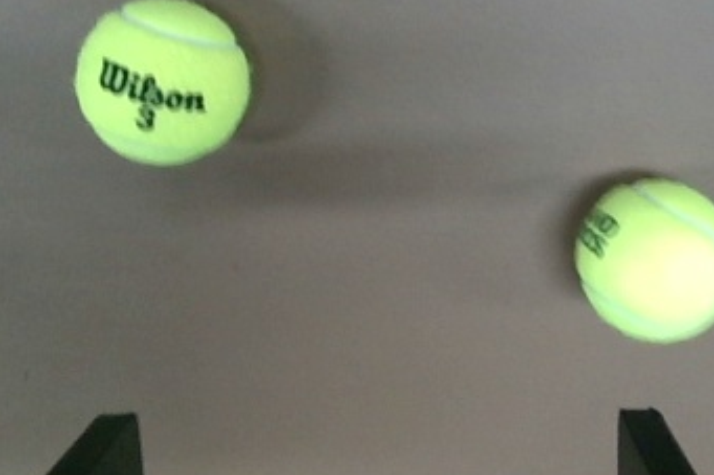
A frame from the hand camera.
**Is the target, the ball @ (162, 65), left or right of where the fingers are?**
left

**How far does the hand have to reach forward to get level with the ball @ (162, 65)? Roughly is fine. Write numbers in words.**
one hundred fifty-three millimetres

